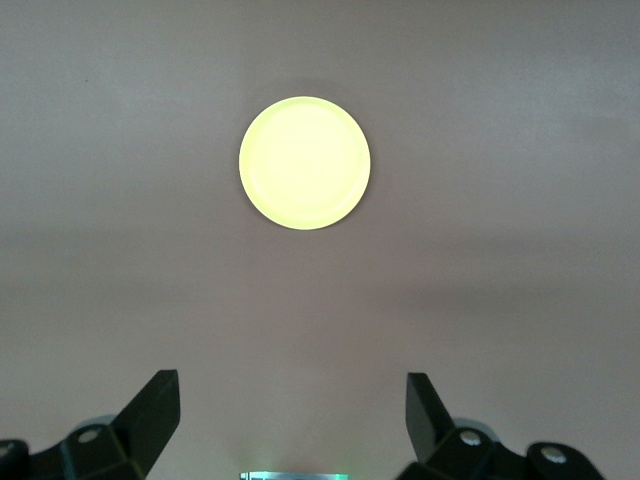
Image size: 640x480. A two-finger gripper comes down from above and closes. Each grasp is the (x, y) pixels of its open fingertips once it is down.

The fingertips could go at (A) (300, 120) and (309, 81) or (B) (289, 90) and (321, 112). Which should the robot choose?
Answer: A

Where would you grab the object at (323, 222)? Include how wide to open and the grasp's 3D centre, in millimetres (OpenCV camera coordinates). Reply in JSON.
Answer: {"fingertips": [[264, 102], [280, 127]], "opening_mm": 41, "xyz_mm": [-70, -178, 543]}

